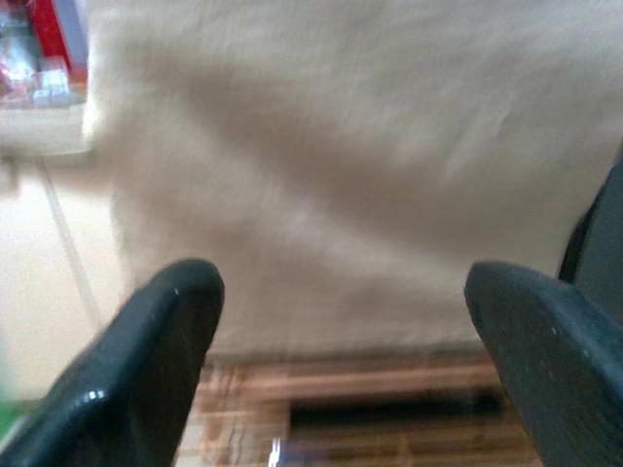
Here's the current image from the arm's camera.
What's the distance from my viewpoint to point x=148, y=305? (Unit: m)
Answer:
Roughly 0.071 m from the viewpoint.
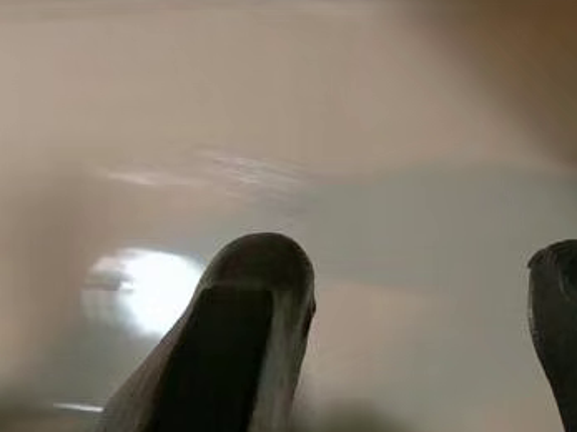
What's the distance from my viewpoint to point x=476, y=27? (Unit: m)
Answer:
Roughly 0.845 m from the viewpoint.
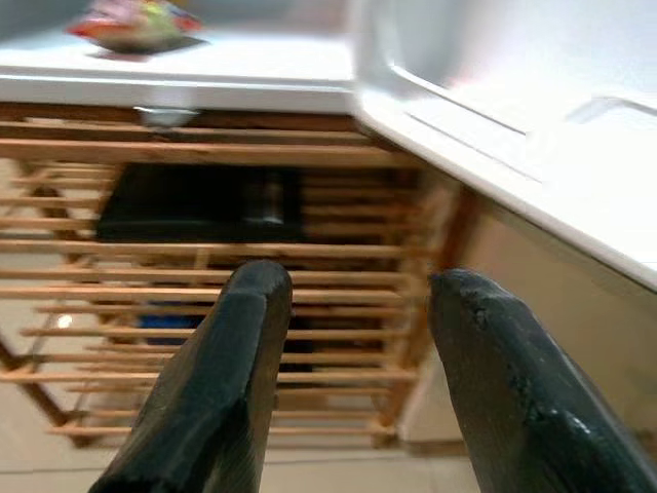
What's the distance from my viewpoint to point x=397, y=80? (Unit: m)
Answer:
Roughly 0.236 m from the viewpoint.
